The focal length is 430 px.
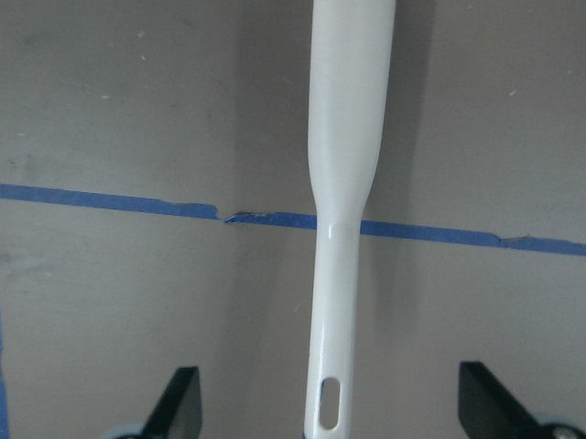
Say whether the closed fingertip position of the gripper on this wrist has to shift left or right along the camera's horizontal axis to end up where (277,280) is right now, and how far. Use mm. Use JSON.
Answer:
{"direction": "left", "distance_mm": 23}

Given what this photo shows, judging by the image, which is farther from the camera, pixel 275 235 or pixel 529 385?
pixel 529 385

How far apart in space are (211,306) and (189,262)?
0.118 feet

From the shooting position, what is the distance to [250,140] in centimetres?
26.5

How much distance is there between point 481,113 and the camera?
0.260 meters

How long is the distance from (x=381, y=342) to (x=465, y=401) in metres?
0.169

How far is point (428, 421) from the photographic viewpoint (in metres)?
0.328

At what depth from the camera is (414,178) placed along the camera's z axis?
10.68 inches

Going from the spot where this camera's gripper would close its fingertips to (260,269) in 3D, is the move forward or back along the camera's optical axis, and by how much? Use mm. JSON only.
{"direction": "forward", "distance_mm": 130}

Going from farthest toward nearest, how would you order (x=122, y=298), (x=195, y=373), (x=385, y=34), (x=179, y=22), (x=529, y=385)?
(x=529, y=385) → (x=122, y=298) → (x=179, y=22) → (x=385, y=34) → (x=195, y=373)

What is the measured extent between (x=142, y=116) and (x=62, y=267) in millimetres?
120

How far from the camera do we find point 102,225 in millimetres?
281

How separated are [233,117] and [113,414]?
0.244m

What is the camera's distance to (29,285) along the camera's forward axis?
0.963ft

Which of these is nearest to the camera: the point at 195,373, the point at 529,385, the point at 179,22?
the point at 195,373

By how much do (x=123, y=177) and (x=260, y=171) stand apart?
0.088 meters

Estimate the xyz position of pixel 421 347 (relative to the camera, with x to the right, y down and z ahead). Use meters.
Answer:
(0.092, 0.092, 0.308)

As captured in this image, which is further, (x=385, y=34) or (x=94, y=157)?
(x=94, y=157)

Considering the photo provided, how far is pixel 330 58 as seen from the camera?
0.673 feet

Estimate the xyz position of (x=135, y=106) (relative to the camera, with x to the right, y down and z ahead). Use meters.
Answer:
(-0.097, -0.070, 0.259)

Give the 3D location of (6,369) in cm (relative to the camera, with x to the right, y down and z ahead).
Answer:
(-21.3, 11.0, 31.3)

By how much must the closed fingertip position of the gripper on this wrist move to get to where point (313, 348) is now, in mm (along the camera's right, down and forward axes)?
(-2, 10, 63)

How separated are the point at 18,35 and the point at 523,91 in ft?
0.990

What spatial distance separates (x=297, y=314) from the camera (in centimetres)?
30.1

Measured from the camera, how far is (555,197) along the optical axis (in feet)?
0.905

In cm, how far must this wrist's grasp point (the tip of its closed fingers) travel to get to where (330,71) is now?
13.8

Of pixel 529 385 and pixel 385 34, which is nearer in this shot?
pixel 385 34
